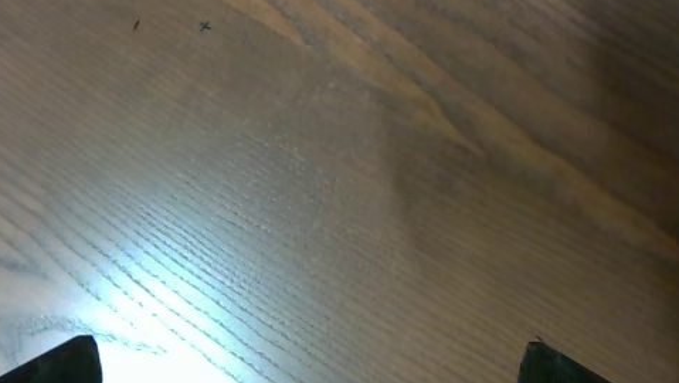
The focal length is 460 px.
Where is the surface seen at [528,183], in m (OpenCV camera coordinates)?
(0.096, -0.004, 0.242)

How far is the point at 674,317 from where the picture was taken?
0.240m

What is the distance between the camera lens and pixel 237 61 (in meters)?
0.244

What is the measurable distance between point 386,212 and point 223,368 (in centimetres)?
12.1

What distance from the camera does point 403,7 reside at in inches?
9.62

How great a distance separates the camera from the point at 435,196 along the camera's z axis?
242 millimetres

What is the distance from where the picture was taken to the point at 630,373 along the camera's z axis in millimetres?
240

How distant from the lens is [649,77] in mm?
243

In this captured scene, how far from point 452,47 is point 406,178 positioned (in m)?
0.071

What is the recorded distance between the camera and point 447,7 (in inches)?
9.61

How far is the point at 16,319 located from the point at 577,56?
333mm

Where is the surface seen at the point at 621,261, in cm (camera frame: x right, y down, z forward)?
(14.3, 3.6, 24.1)

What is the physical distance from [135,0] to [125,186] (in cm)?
10.1

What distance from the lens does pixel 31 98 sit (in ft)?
0.802

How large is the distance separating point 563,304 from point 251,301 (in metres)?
0.161

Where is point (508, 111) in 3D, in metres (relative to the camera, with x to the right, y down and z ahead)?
(0.086, -0.041, 0.243)

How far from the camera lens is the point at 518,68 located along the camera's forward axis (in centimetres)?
24.3

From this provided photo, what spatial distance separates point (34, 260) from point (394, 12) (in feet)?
0.779
